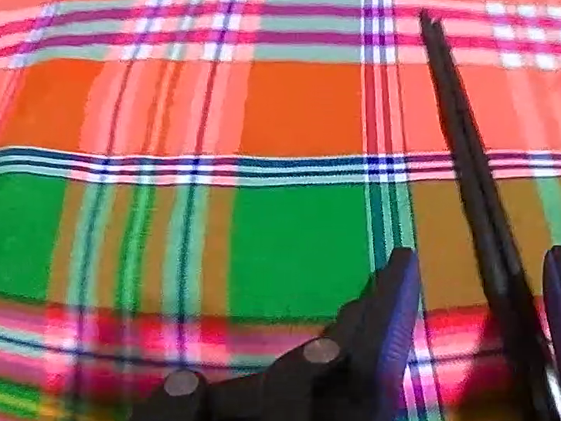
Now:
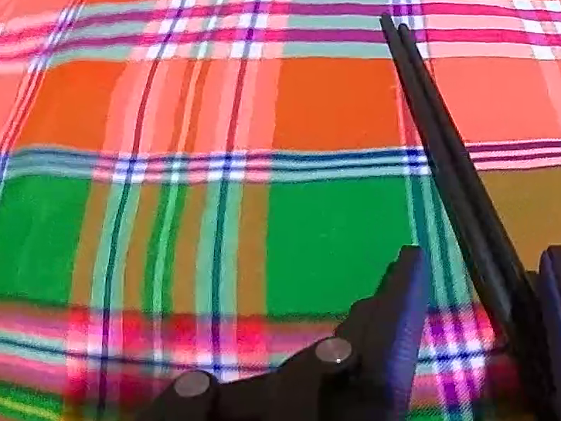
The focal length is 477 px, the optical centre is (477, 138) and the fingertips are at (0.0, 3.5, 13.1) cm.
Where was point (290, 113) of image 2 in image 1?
[258, 118]
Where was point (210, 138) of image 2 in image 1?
[180, 141]
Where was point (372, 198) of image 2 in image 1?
[332, 205]
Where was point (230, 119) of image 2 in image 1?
[200, 121]
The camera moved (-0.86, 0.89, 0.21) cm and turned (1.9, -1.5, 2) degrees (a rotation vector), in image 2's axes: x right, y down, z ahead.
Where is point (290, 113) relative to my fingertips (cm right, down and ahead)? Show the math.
Same point in image 1: (258, 118)
Lens distortion: large, but it has little effect on this depth
With the camera's turn undone = (258, 118) rotated by (-1.9, 1.5, -2) degrees = (273, 141)
Parallax in y = 141 − 113 = 28 px
Pixels from centre = 141 − 138 = 3 px
Depth = (focal length × move down − pixels from centre × move ahead) ÷ parallax = (477 × 0.89 − 3 × 0.21) ÷ 28 = (424.53 − 0.63) ÷ 28 = 423.9 ÷ 28 = 15.1 cm
Right of the camera ≈ -6.3 cm
Down from the camera ≈ -0.8 cm
From the fingertips = (right, down, depth) − fingertips = (-6.3, -0.8, 15.1) − (0.0, 3.5, 13.1) = (-6.3, -4.3, 2.0) cm
Between the fingers? no
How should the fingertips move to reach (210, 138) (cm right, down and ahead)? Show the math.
Same point in image 1: (180, 141)
Lens distortion: large, but it has little effect on this depth
With the camera's turn undone = (180, 141) rotated by (-1.9, 1.5, -2) degrees = (197, 167)
Parallax in y = 167 − 138 = 29 px
Pixels from centre = 167 − 138 = 29 px
Depth = (focal length × move down − pixels from centre × move ahead) ÷ parallax = (477 × 0.89 − 29 × 0.21) ÷ 29 = (424.53 − 6.09) ÷ 29 = 418.44 ÷ 29 = 14.4 cm
Right of the camera ≈ -9.1 cm
Down from the camera ≈ 0.0 cm
From the fingertips = (right, down, depth) − fingertips = (-9.1, 0.0, 14.4) − (0.0, 3.5, 13.1) = (-9.1, -3.5, 1.3) cm
Between the fingers? no
